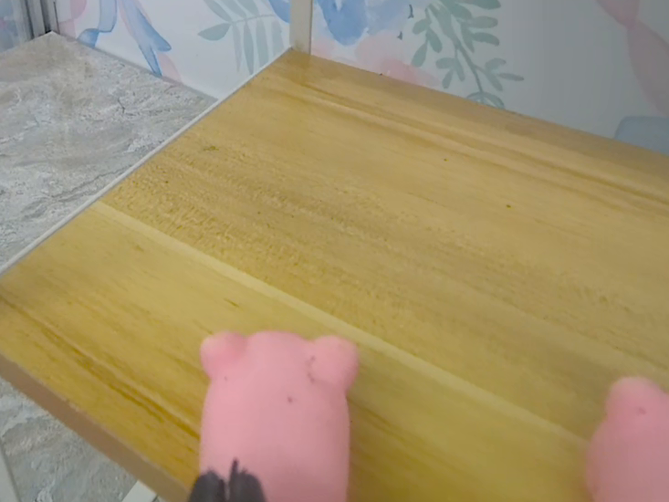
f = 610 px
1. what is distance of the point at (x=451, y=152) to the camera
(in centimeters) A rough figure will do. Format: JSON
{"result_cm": 24}
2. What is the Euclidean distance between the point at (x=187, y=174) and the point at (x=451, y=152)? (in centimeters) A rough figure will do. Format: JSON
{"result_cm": 10}
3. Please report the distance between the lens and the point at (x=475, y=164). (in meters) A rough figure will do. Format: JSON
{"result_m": 0.24}
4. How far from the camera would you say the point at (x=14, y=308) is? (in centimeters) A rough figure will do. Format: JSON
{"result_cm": 16}
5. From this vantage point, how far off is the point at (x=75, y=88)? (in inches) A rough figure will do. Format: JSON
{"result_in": 23}
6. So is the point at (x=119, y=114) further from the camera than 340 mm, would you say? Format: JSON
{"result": true}
